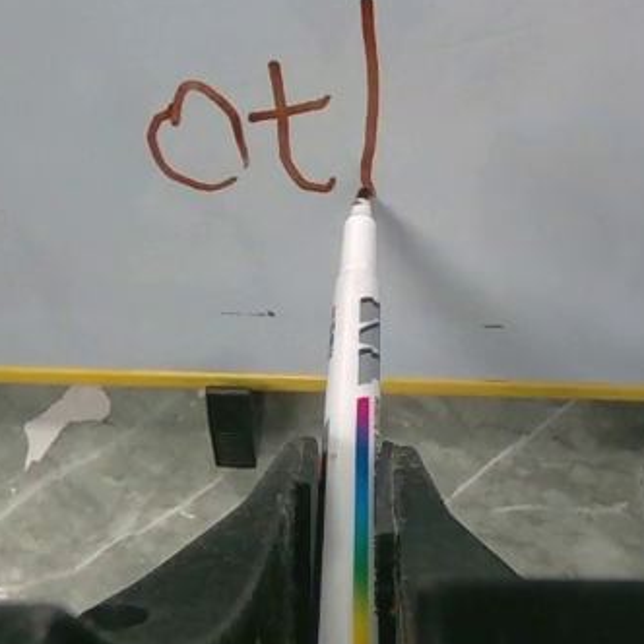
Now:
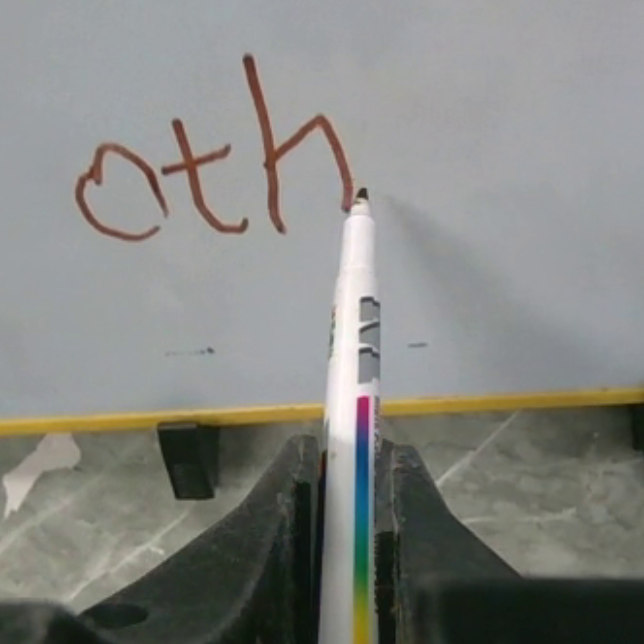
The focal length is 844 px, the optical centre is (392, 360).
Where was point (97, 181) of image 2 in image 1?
[175, 121]
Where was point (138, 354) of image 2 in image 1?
[192, 310]
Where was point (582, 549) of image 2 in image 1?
[630, 546]
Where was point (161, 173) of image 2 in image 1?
[248, 120]
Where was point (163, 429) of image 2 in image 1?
[211, 393]
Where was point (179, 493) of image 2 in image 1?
[220, 460]
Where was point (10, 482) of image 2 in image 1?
[33, 430]
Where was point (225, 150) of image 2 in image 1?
[324, 100]
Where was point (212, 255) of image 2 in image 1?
[290, 213]
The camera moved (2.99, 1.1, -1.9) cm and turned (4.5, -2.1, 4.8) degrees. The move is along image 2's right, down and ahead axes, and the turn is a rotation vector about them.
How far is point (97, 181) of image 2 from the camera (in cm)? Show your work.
In image 1: (175, 121)
Lens distortion: small
Corrected for the turn = (175, 121) rotated by (-4.5, 2.1, -4.8) degrees = (195, 210)
Parallax in x = 195 - 97 = 98 px
Pixels from centre = 195 - 392 = -197 px
Depth = (focal length * move right - pixels from centre * move ahead) / parallax = (844 * 2.99 - (-197) * (-1.9)) / 98 = (2523.56 - 374.3) / 98 = 2149.26 / 98 = 21.9 cm
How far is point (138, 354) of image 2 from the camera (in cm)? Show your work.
In image 1: (192, 310)
Lens distortion: small
Corrected for the turn = (192, 310) rotated by (-4.5, 2.1, -4.8) degrees = (224, 392)
Parallax in x = 224 - 138 = 86 px
Pixels from centre = 224 - 392 = -168 px
Depth = (focal length * move right - pixels from centre * move ahead) / parallax = (844 * 2.99 - (-168) * (-1.9)) / 86 = (2523.56 - 319.2) / 86 = 2204.36 / 86 = 25.6 cm
